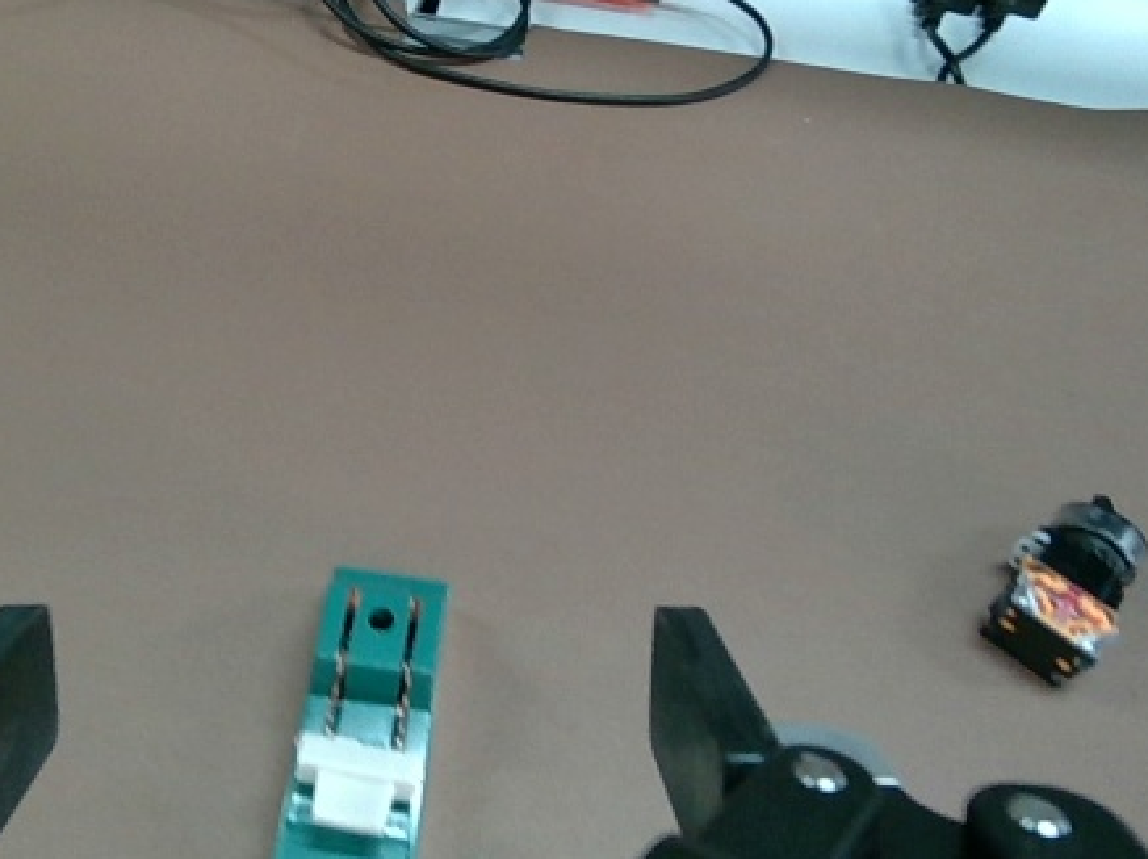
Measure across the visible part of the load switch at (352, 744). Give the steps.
Actual span ≈ 4.1 cm
Opposite edges: (296, 736), (429, 757)
Apparent span = √((429 − 296)² + (757 − 736)²) = 135 px
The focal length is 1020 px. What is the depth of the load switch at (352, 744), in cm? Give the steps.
Distance from the camera = focal length × actual span / apparent span = 1020 × 4.1 / 135 = 31.0 cm
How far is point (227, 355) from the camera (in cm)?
47.3
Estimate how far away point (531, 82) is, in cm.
62.6
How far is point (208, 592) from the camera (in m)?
0.394
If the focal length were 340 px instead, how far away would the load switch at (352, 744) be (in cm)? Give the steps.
Distance from the camera = focal length × actual span / apparent span = 340 × 4.1 / 135 = 10.3 cm
